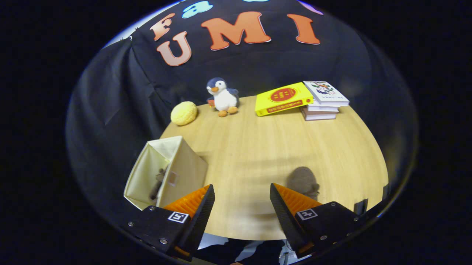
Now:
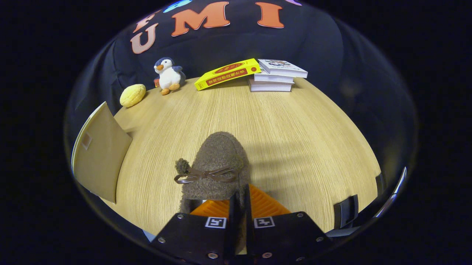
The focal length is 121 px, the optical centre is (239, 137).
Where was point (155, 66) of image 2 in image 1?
[209, 87]
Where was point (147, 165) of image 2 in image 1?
[236, 187]
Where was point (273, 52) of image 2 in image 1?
[312, 71]
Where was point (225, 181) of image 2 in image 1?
[311, 196]
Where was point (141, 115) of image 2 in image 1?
[206, 137]
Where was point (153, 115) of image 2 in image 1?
[223, 140]
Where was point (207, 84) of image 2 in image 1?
[267, 112]
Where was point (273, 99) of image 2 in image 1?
[323, 128]
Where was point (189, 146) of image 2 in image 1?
[272, 173]
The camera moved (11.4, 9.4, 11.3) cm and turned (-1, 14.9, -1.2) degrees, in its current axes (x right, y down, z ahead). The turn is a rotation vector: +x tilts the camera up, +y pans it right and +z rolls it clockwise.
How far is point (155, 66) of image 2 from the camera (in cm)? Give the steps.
Same point in image 1: (209, 87)
Lens distortion: too large to triangulate
Depth ≈ 36.1 cm
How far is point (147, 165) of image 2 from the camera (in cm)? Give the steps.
Same point in image 1: (236, 187)
Lens distortion: too large to triangulate
Depth ≈ 21.3 cm
